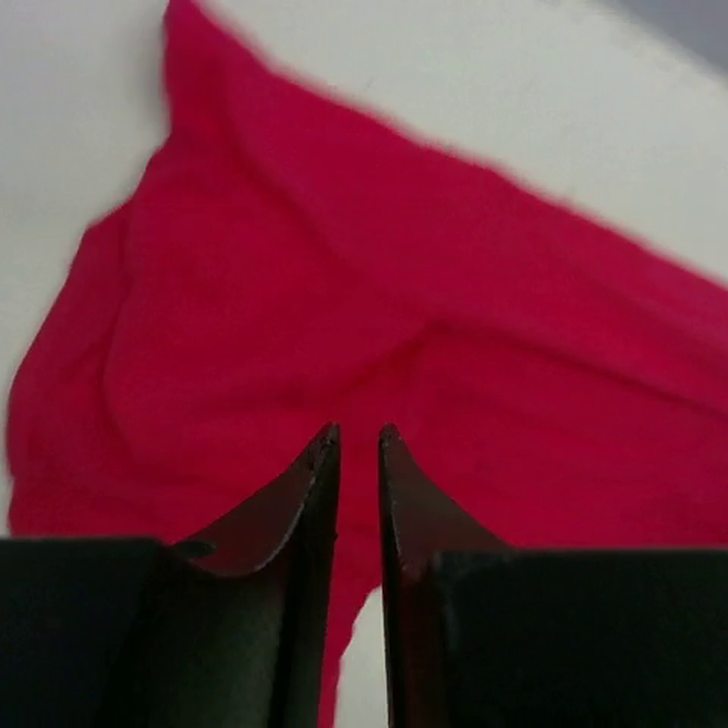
the red cloth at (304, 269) forward offset from the fingertips along the gripper's pointing direction: 20.2 cm.
L/R offset from the fingertips to the red cloth: Left: 4.0 cm.
